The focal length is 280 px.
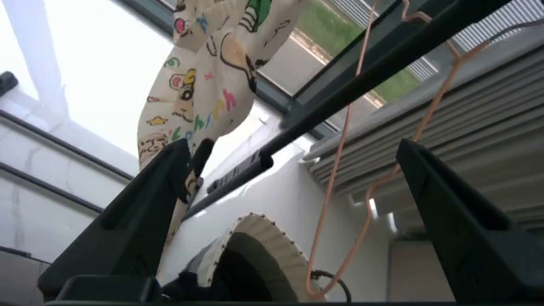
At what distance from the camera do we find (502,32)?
24.90 inches

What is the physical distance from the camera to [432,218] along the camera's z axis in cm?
15.0

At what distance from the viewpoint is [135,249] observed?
0.354ft

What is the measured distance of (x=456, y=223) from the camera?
0.419 ft

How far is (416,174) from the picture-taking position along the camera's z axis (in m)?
0.165
